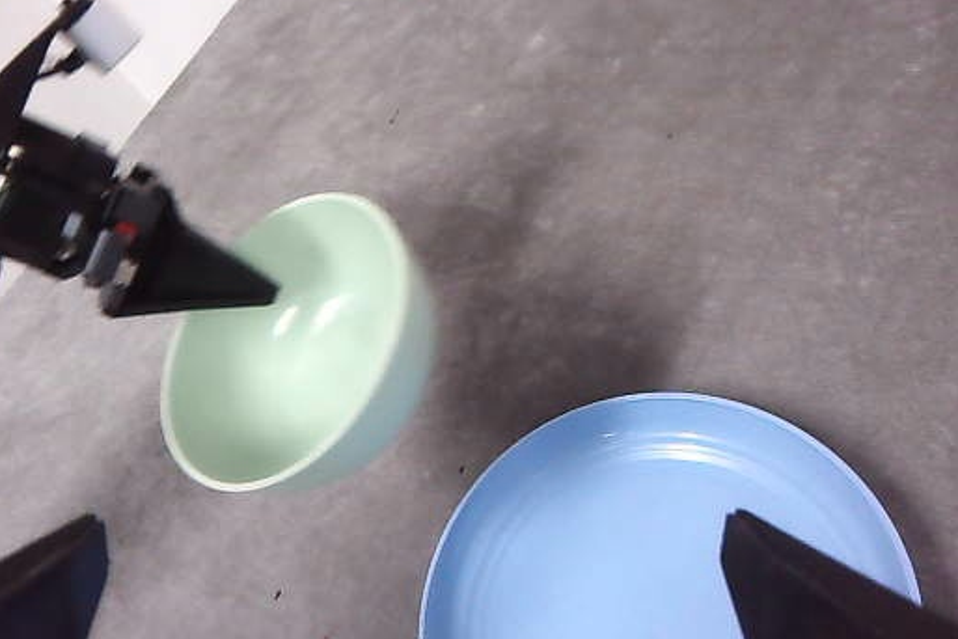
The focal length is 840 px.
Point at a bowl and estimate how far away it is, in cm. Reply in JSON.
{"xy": [308, 362], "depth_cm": 41.9}
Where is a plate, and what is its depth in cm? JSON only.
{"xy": [660, 602], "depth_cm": 35.6}
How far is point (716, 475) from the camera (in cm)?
37.3
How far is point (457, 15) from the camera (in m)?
0.695
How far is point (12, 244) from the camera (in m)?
0.327
